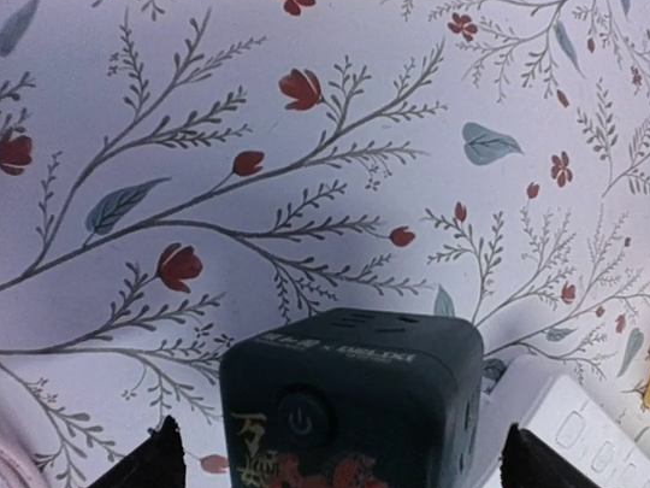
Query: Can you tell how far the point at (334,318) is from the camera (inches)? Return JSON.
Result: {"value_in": 4.8}
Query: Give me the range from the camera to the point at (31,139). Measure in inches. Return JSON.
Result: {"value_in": 4.5}
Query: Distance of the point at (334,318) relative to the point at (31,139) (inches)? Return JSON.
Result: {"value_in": 4.7}
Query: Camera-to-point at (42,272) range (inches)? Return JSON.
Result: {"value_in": 4.6}
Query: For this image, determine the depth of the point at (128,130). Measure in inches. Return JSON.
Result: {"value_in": 4.9}
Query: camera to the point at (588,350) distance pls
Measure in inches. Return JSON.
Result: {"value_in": 7.1}
